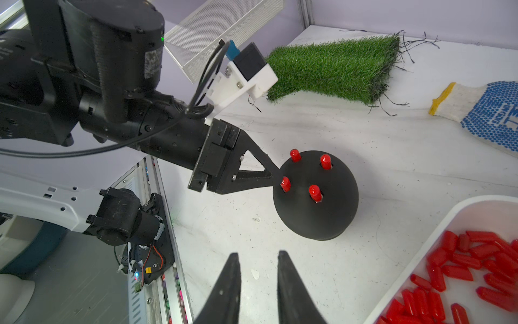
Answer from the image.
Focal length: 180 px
Prompt: What's the distance from the claw tips to the white tray at 466,213, in m? No need to be exact.
Response: 0.26 m

Prompt: Test item: indicate whether the red cap at 315,193 is located left or right of the gripper.
Response: right

Prompt: What's the remaining forward stroke to the red cap at 315,193, in m? No need to be exact.
Response: 0.10 m

